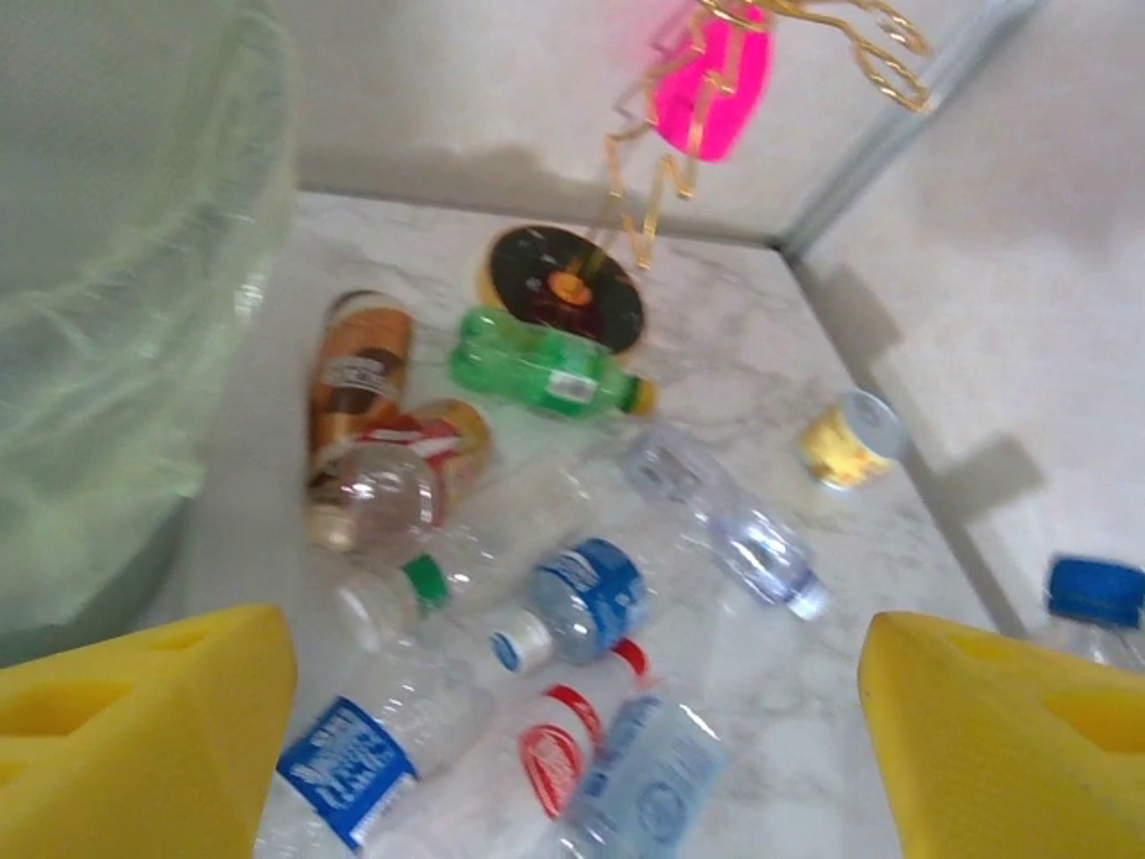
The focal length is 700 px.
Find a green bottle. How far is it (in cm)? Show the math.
Position in the image: (555, 371)
Edge pixels: (459, 341), (653, 399)
Apparent size = √((653 - 459)² + (399 - 341)²) = 202 px
Real size ≈ 15.7 cm
Depth = focal length × real size / apparent size = 700 × 15.7 / 202 = 54.4 cm
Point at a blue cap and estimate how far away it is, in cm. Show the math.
Position in the image: (1092, 589)
Edge pixels: (1091, 620), (1102, 560)
Apparent size = √((1102 - 1091)² + (620 - 560)²) = 61 px
Real size ≈ 2.2 cm
Depth = focal length × real size / apparent size = 700 × 2.2 / 61 = 25.2 cm
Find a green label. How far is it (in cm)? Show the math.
Position in the image: (423, 571)
Edge pixels: (416, 558), (438, 607)
Apparent size = √((438 - 416)² + (607 - 558)²) = 54 px
Real size ≈ 3.0 cm
Depth = focal length × real size / apparent size = 700 × 3.0 / 54 = 38.9 cm
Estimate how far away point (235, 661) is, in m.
0.081
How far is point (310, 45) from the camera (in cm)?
49.3
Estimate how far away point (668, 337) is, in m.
0.664
